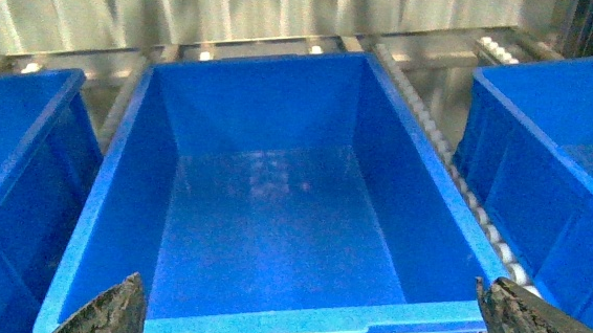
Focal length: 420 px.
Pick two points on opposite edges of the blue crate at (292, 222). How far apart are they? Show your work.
Actual size ≈ 35.4 cm
Edge pixels: (69, 245), (475, 220)
Size in the image = √((475 - 69)² + (245 - 220)²) = 407 px
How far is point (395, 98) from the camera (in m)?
0.54
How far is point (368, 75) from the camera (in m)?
0.64
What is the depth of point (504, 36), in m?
1.19
